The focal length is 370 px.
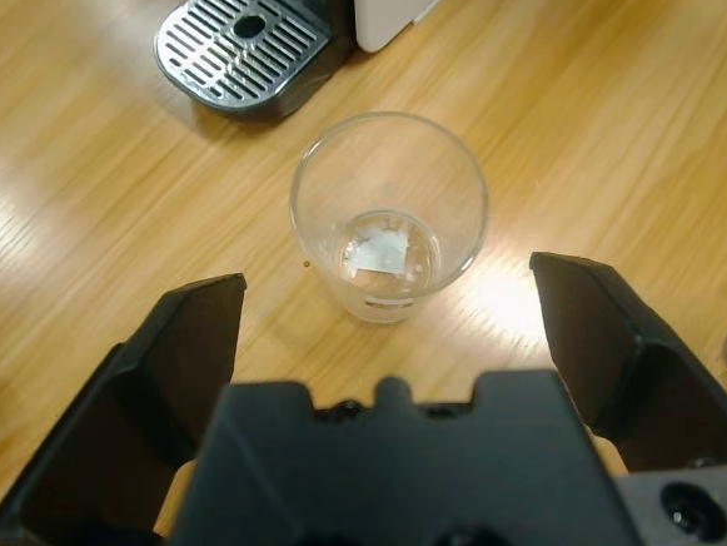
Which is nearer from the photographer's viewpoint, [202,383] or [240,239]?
[202,383]

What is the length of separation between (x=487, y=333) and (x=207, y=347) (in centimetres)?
15.3

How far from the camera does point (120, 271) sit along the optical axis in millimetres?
216

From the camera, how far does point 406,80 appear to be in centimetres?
24.5

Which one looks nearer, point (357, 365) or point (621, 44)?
point (357, 365)

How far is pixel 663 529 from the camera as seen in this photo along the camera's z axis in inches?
1.55

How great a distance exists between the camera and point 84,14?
262 millimetres

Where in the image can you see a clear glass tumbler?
(389, 216)

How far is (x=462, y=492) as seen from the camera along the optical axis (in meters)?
0.04

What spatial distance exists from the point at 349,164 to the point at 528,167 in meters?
0.13

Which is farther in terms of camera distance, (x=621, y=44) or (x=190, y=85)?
(x=621, y=44)

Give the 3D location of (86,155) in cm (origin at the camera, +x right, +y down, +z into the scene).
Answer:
(-16.4, -6.9, 23.5)

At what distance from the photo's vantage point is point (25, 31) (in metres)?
0.26

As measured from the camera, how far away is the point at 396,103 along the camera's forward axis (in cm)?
24.1

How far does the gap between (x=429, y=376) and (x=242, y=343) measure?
0.10m

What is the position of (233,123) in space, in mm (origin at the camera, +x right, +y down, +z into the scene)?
(-79, -91, 239)

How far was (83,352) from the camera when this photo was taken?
204mm

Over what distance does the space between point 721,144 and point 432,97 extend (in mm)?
192
